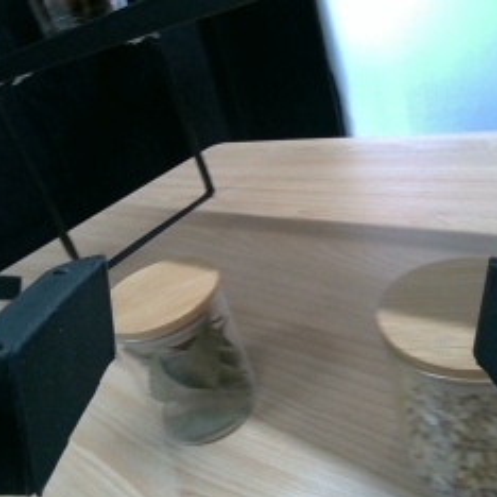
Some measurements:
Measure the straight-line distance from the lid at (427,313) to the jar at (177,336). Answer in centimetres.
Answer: 11.4 cm.
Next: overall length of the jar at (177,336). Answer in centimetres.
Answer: 10.1 cm.
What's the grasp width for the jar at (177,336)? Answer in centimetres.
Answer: 5.7 cm.
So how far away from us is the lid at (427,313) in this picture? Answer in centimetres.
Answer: 17.7 cm.
